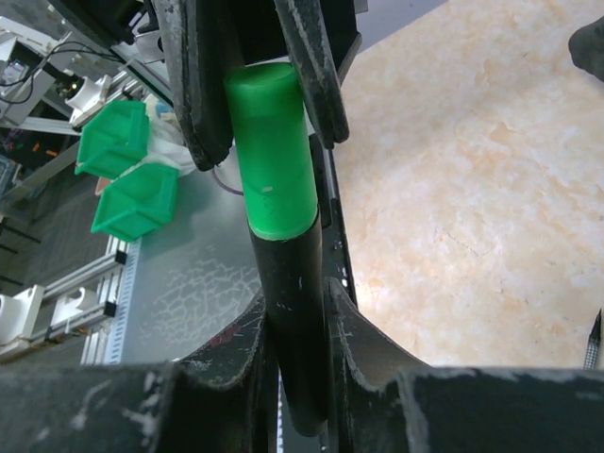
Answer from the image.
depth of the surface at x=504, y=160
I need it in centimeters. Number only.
50.6
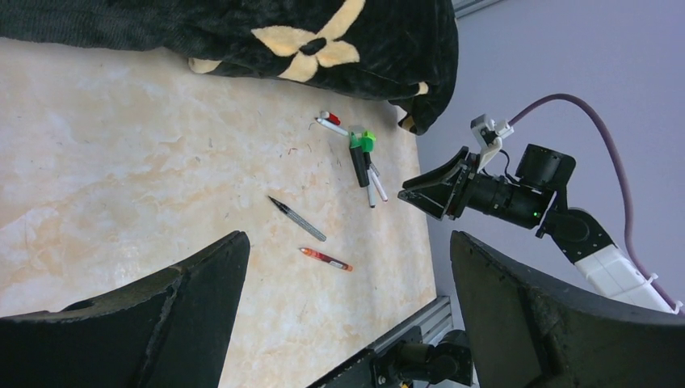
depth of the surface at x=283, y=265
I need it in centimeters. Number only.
45.1
